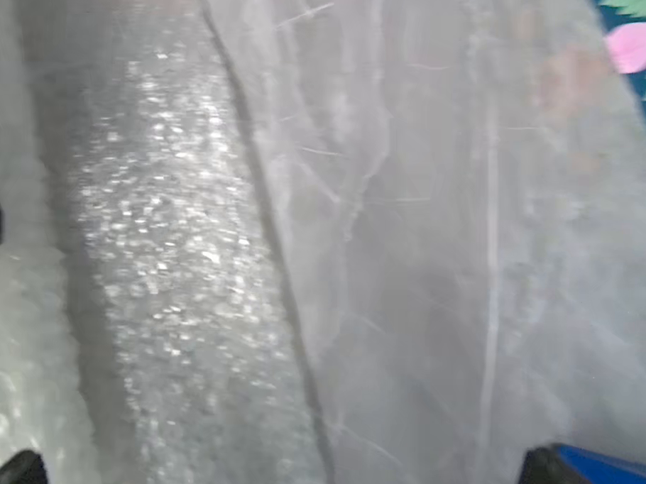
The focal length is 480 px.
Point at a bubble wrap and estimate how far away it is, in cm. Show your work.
Position in the image: (194, 378)
Endpoints: (73, 321), (279, 273)
Apparent span = √((279 − 73)² + (321 − 273)²) = 212 px
True span ≈ 10.6 cm
Depth = focal length × true span / apparent span = 480 × 10.6 / 212 = 24.0 cm
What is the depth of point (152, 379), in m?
0.225
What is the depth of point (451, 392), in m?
0.287
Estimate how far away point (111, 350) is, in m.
0.221
